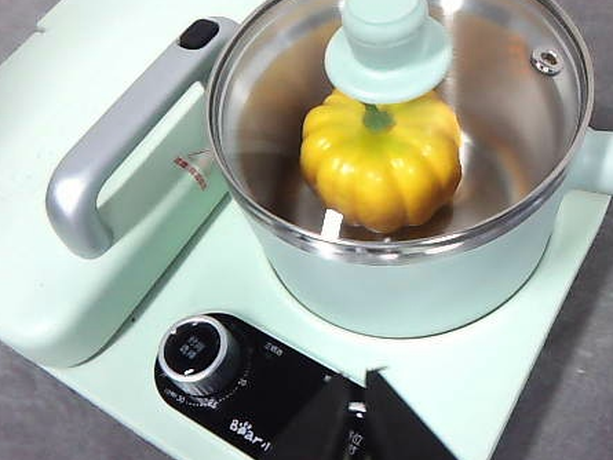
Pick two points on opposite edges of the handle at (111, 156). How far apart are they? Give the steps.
Actual size ~ 12.1 cm
Edges: (63, 242), (184, 30)
Apparent size = sqrt((184 - 63)**2 + (242 - 30)**2) = 244 px
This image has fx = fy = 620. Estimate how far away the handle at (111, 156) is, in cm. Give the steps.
Depth = focal length * actual size / apparent size = 620 * 12.1 / 244 = 30.7 cm
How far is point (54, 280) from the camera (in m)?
0.296
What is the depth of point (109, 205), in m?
0.301
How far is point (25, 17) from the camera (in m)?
0.546
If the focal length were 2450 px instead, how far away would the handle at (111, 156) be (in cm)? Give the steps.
Depth = focal length * actual size / apparent size = 2450 * 12.1 / 244 = 121.5 cm
